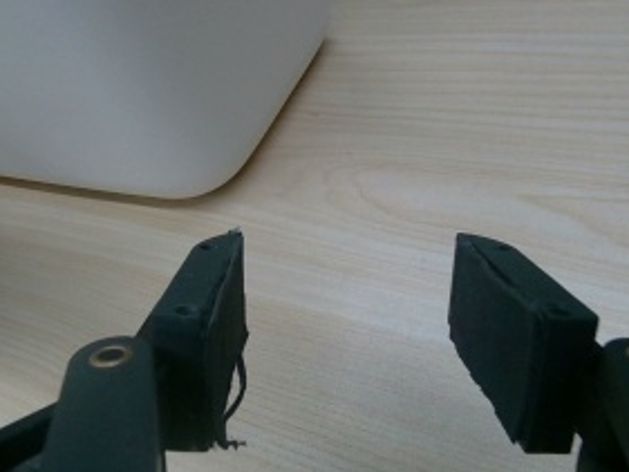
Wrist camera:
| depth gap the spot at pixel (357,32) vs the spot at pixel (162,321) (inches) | 8.9 |
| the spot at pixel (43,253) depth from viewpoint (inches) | 8.8 |
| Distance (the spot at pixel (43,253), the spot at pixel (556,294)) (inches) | 8.7 |
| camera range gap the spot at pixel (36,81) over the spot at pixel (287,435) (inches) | 1.2 |
